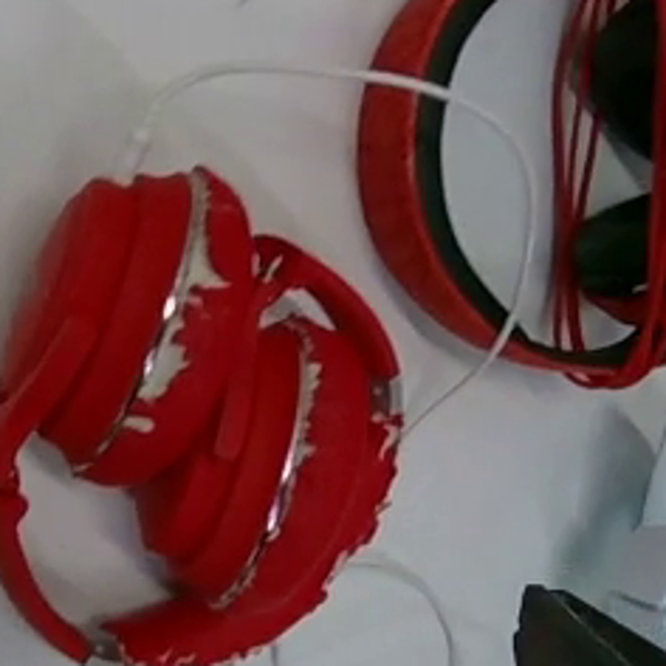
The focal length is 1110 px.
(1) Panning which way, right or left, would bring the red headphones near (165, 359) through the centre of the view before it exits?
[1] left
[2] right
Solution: [1] left
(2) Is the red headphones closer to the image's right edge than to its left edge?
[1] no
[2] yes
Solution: [1] no
